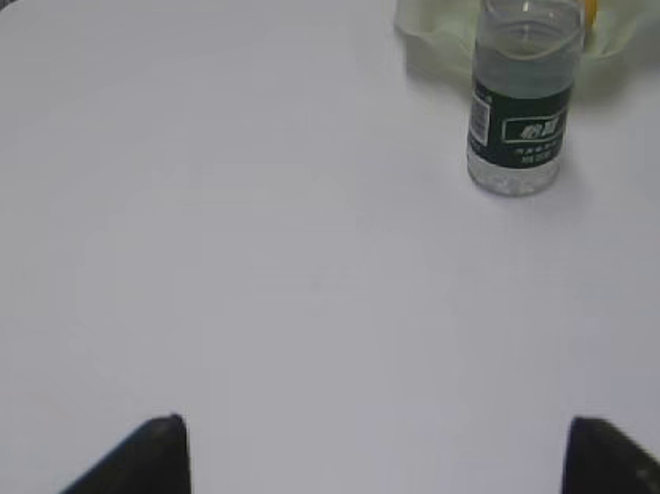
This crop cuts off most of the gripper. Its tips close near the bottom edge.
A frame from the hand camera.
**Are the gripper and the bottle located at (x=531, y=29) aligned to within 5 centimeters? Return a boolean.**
false

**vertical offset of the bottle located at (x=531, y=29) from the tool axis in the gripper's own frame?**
1.5 inches up

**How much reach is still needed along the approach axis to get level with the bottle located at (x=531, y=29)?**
13.0 inches

